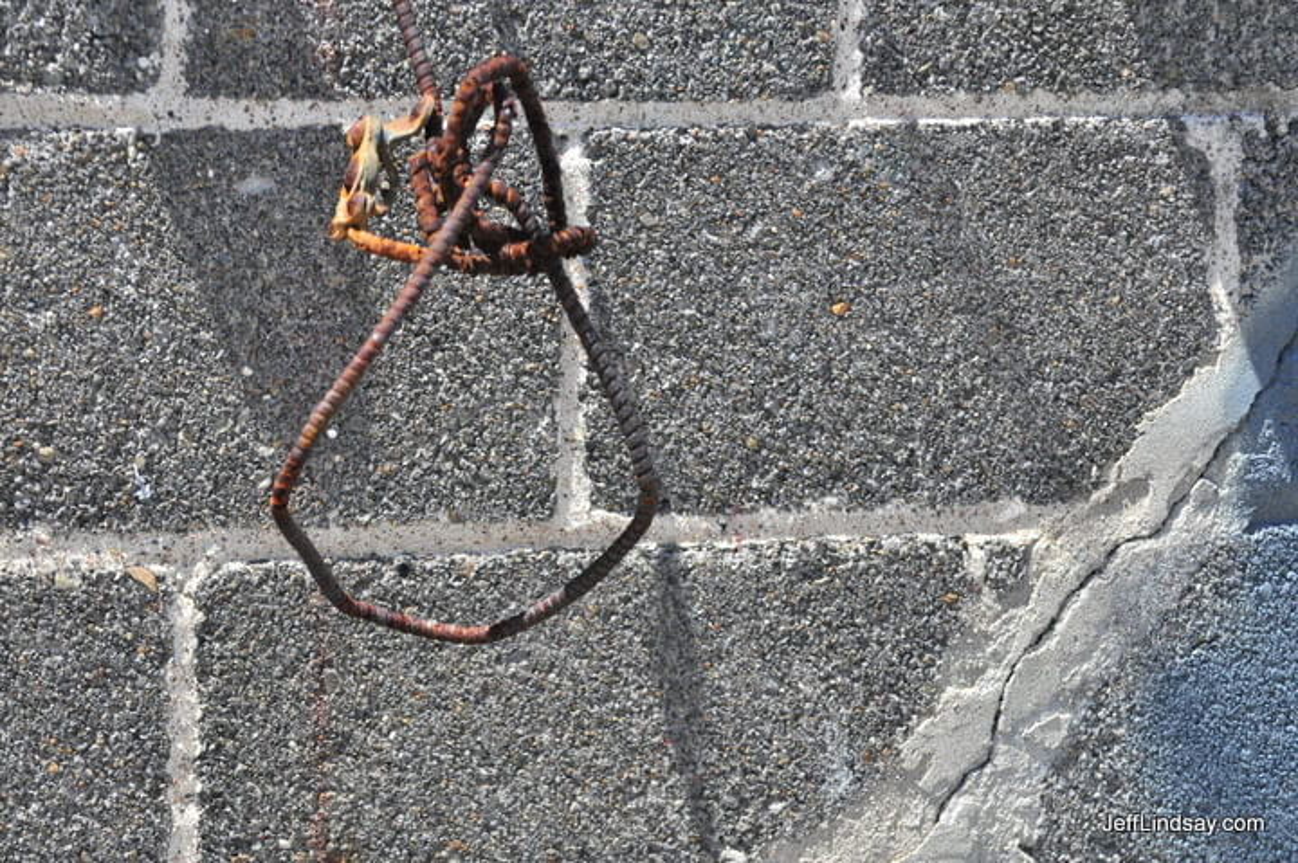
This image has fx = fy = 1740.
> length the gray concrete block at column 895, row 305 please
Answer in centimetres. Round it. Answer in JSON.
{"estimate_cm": 30}
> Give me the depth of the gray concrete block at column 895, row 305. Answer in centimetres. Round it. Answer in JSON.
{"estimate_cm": 87}
